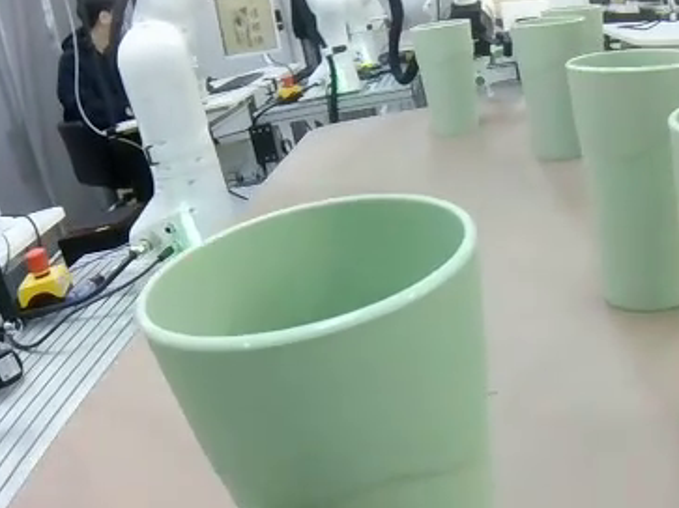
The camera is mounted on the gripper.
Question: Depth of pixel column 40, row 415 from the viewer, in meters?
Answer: 0.768 m

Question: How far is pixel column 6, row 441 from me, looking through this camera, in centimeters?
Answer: 72.6 cm

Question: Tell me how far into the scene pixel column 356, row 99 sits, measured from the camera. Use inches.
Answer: 96.9 in

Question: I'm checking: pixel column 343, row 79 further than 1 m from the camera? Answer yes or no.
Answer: yes

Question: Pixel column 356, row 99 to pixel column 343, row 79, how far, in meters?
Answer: 0.180 m

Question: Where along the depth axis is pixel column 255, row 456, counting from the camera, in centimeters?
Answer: 15.0 cm

